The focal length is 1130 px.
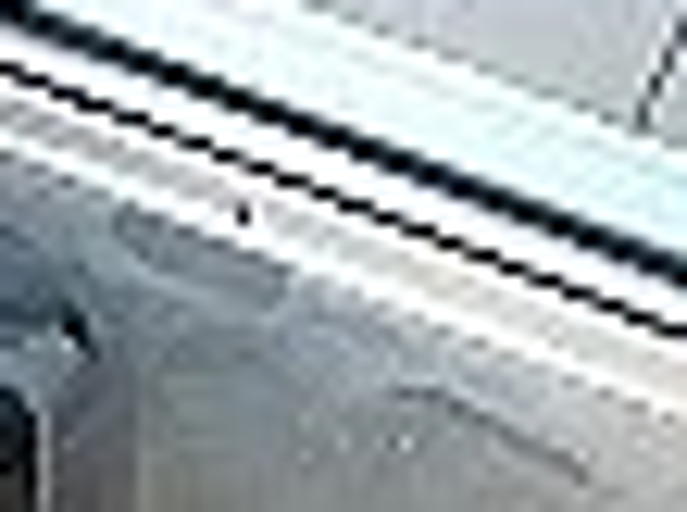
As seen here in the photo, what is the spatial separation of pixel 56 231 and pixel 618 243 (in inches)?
17.39

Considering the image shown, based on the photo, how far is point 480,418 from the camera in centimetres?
94.0

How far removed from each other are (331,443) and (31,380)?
0.327 m

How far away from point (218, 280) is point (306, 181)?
0.107 metres

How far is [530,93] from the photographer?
931mm

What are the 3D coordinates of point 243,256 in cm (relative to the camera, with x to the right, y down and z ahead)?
(-8.2, 0.0, 92.6)

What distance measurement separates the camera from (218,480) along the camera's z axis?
0.933m

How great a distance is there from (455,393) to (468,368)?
0.074 ft

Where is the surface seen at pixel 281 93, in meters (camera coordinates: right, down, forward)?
(-0.051, -0.127, 0.909)

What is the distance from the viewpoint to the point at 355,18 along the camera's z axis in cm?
92.6

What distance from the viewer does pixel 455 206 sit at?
916mm

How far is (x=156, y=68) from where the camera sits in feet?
2.996

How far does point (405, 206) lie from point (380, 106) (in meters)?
0.080

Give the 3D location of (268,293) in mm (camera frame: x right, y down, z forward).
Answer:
(-62, 31, 928)

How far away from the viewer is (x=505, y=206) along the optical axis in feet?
3.024

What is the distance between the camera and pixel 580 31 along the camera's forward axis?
0.935 m

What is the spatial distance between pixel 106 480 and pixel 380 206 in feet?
1.053

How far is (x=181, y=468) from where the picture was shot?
931 mm
